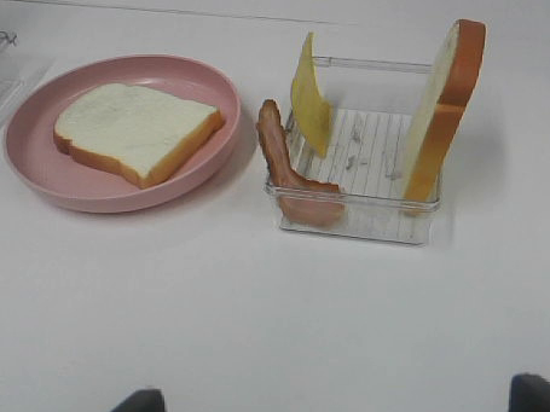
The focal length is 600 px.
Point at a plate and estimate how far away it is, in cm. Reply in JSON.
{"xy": [77, 186], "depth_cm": 51.5}
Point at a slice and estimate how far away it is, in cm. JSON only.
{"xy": [137, 132], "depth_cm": 52.9}
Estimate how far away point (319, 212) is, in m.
0.47
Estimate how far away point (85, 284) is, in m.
0.46
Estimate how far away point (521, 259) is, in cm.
46.7
